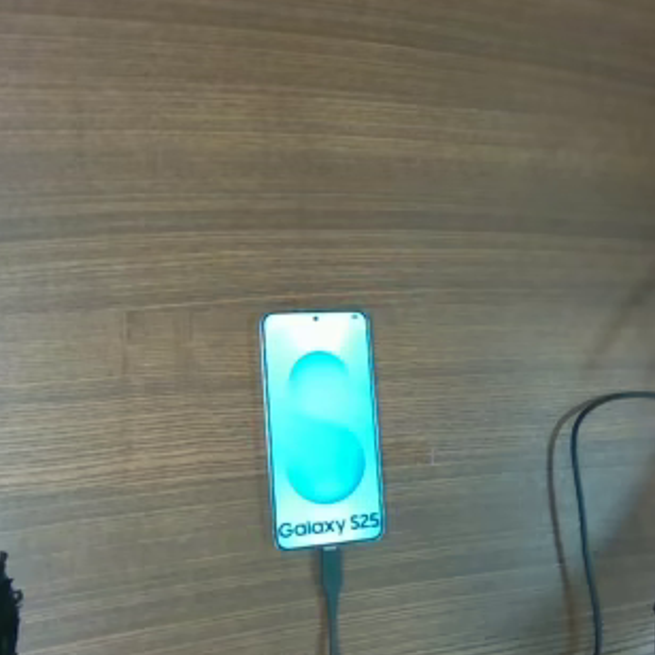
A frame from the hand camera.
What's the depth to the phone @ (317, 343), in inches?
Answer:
~17.2 in.
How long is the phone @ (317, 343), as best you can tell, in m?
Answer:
~0.144 m.
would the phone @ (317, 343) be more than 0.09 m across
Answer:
No.
